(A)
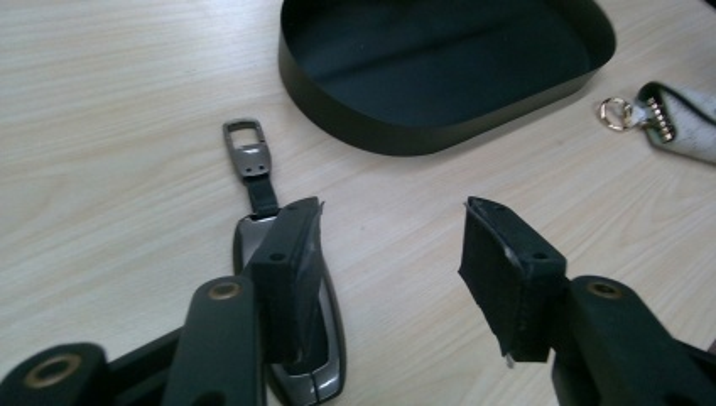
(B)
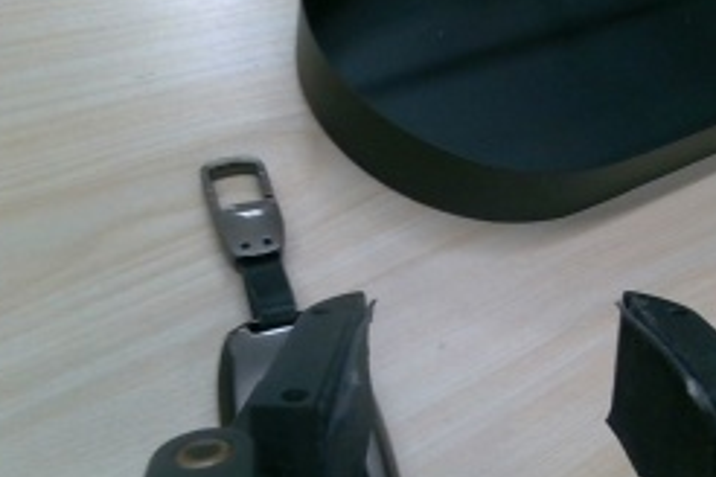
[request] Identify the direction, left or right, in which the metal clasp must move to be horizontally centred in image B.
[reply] right
